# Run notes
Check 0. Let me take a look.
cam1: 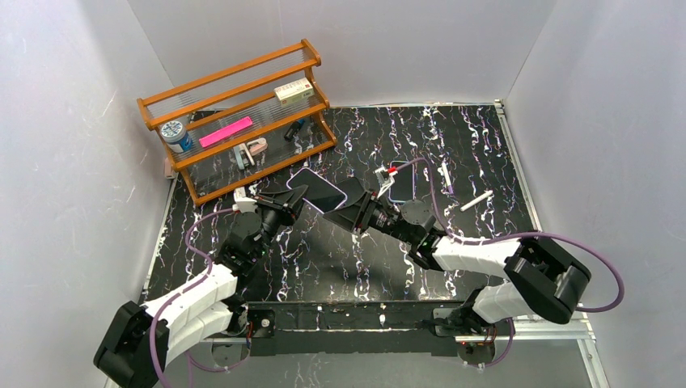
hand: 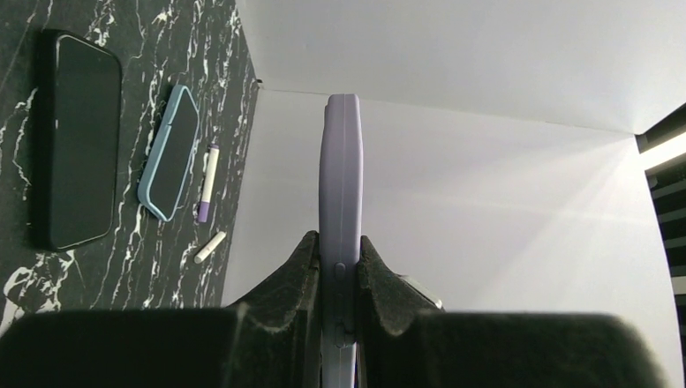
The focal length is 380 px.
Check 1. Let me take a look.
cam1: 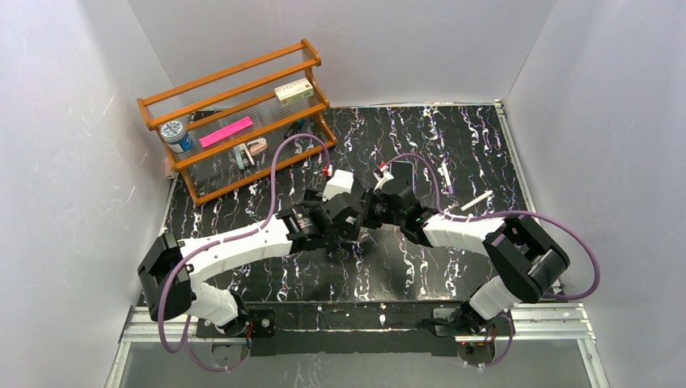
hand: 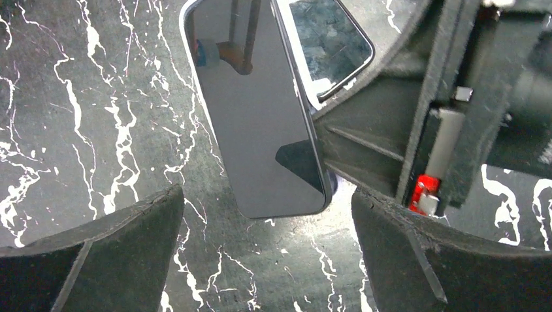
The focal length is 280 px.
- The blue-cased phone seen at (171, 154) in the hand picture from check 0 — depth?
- I'd say 43.2 centimetres.
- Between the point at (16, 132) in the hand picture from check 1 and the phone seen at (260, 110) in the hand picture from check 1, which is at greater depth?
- The point at (16, 132) in the hand picture from check 1 sits farther back.
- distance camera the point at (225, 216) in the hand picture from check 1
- Roughly 27.3 centimetres.
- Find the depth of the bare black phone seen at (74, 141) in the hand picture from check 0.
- Depth: 26.6 centimetres.
